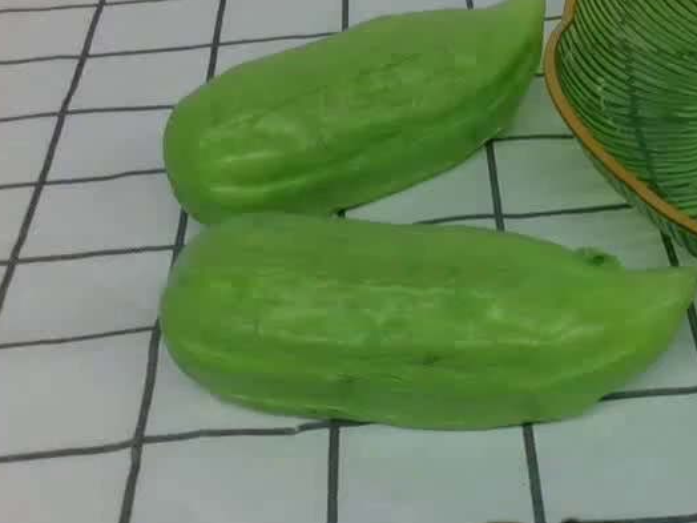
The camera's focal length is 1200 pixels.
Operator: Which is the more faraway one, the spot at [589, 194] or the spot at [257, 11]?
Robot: spot at [257, 11]
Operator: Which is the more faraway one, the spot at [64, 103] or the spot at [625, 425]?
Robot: spot at [64, 103]
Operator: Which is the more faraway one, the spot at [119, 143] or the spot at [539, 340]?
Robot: spot at [119, 143]
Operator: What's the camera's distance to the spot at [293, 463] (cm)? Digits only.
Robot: 29.4
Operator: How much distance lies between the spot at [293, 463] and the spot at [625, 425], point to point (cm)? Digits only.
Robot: 8.2
